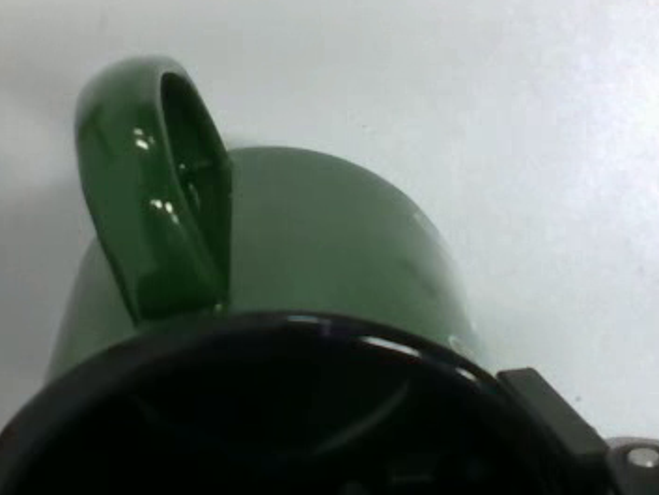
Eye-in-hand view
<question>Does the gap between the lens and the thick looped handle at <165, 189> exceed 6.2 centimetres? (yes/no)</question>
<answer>Yes.</answer>
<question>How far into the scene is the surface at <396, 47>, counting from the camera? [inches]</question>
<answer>Around 9.1 inches.</answer>
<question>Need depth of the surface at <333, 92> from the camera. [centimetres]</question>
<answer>Around 23.2 centimetres.</answer>
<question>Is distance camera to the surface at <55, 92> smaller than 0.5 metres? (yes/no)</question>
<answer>Yes.</answer>
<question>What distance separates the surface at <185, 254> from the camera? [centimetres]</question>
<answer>Around 14.2 centimetres.</answer>
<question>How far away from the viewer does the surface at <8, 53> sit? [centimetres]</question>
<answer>Around 22.6 centimetres.</answer>
